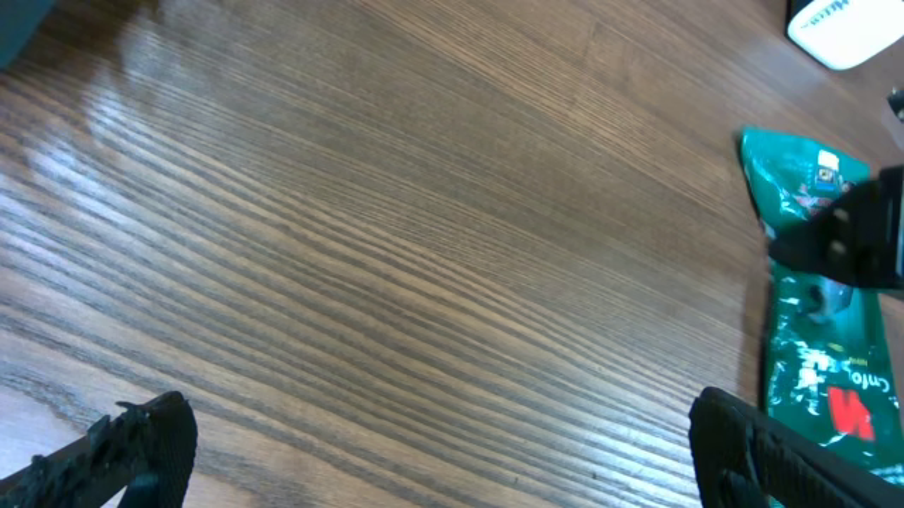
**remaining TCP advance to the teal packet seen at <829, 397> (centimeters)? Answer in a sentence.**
For the fingertips to be even with the teal packet seen at <829, 397>, the arm must advance 17.3 centimeters.

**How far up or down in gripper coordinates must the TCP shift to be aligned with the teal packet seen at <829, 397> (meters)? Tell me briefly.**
Shift 0.159 meters down.

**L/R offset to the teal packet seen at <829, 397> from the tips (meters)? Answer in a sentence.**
For the fingers to line up with the teal packet seen at <829, 397>, the hand should shift 0.267 meters right.

